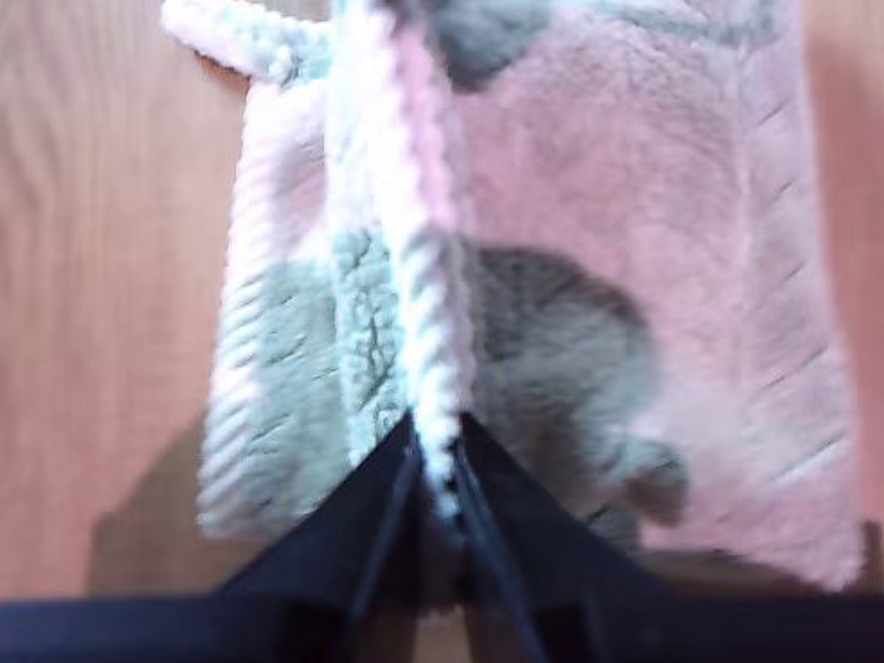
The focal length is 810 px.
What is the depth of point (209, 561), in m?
0.212
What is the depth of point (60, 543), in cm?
22.4
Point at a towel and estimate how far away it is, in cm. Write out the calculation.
Pixel: (609, 80)
Endpoints: (229, 257), (817, 213)
Size in pixels = √((817 - 229)² + (257 - 213)²) = 590 px
True size ≈ 14.9 cm
Depth = focal length · true size / size in pixels = 810 · 14.9 / 590 = 20.5 cm
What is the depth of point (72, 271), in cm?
24.5
